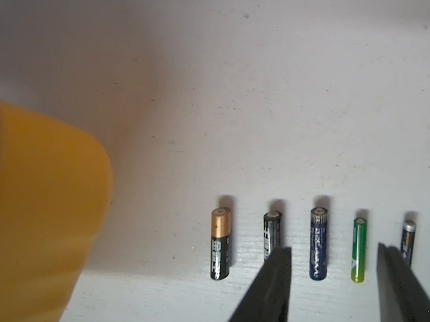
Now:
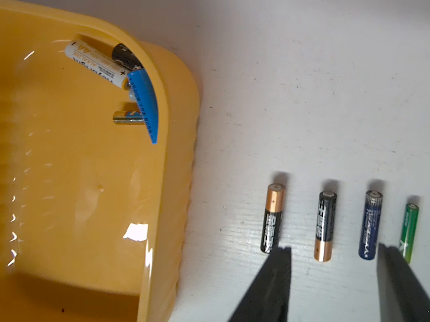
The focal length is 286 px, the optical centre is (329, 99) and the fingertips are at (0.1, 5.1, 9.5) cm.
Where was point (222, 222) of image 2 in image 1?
[174, 250]
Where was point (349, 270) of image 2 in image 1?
[304, 292]
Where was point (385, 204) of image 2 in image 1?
[333, 220]
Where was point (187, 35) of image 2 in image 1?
[127, 69]
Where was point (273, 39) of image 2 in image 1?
[206, 64]
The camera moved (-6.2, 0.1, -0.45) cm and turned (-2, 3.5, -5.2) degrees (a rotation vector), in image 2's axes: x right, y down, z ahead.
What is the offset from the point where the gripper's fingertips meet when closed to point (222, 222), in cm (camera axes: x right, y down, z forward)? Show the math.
In image 1: (174, 250)
Lens distortion: small
Without the rotation = (174, 250) rotated by (2, -3.5, 5.2) degrees = (140, 227)
Shift in x = 140 − 222 = -82 px
Pixels from centre = 140 − 329 = -189 px
Depth = (focal length × move right − pixels from centre × move ahead) / shift = (286 × (-6.2) − (-189) × (-0.45)) / (-82) = (-1773.2 − 85.05) / (-82) = -1858.25 / (-82) = 22.7 cm
Right of the camera ≈ -8.5 cm
Down from the camera ≈ 9.1 cm
From the fingertips = (right, down, depth) − fingertips = (-8.5, 9.1, 22.7) − (0.1, 5.1, 9.5) = (-8.6, 4.0, 13.2) cm
Would the fingertips close on that exact spot? no
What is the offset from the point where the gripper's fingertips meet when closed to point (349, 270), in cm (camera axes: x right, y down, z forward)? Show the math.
In image 1: (304, 292)
Lens distortion: small
Without the rotation = (304, 292) rotated by (2, -3.5, 5.2) degrees = (270, 276)
Shift in x = 270 − 349 = -79 px
Pixels from centre = 270 − 329 = -59 px
Depth = (focal length × move right − pixels from centre × move ahead) / shift = (286 × (-6.2) − (-59) × (-0.45)) / (-79) = (-1773.2 − 26.55) / (-79) = -1799.75 / (-79) = 22.8 cm
Right of the camera ≈ 1.6 cm
Down from the camera ≈ 12.7 cm
From the fingertips = (right, down, depth) − fingertips = (1.6, 12.7, 22.8) − (0.1, 5.1, 9.5) = (1.5, 7.6, 13.3) cm
Would the fingertips close on that exact spot? no
